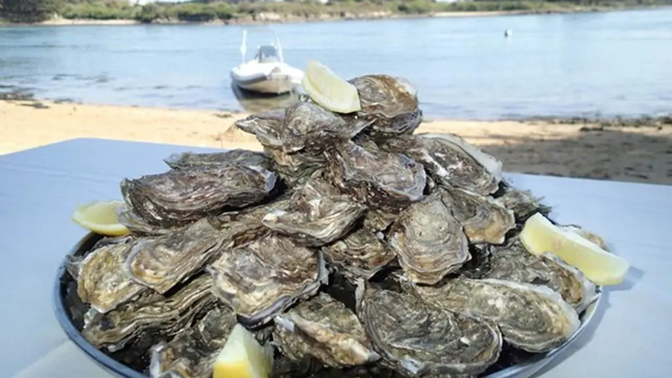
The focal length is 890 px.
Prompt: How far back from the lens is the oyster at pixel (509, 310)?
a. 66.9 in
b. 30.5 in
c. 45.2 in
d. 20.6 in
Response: d

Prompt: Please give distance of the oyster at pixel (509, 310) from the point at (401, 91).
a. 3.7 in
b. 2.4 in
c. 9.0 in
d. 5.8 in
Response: d

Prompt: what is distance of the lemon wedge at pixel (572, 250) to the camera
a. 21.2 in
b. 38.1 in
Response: a

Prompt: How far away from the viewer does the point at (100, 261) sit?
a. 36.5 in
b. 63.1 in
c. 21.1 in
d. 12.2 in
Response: c

